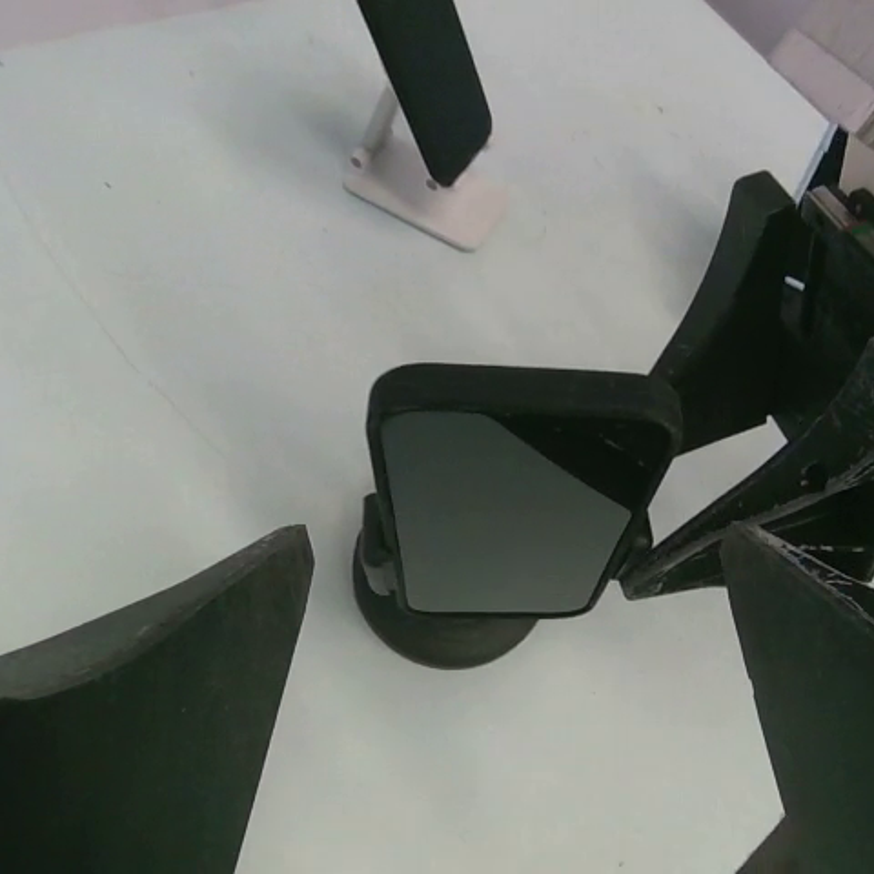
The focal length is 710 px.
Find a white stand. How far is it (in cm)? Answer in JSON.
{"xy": [390, 177], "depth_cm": 52.1}
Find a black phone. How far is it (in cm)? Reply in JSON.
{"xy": [421, 44], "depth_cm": 42.0}
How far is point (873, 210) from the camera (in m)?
0.194
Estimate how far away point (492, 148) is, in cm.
57.1
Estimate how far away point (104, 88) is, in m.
0.502
